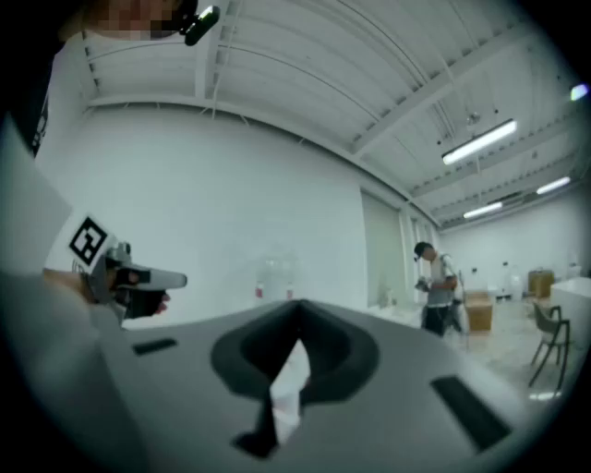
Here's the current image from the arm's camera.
lens-to-bottle near column 273, row 275 distance: 0.80m
further back: pixel column 395, row 236 or pixel column 357, row 235: pixel column 395, row 236
farther of pixel column 406, row 313 and pixel column 421, row 189: pixel column 421, row 189
depth to pixel column 193, row 305: 0.75m
which nearer pixel column 391, row 297 vs pixel column 401, row 224: pixel column 391, row 297
range the bottle near column 273, row 275 to pixel column 193, row 305: 0.61m
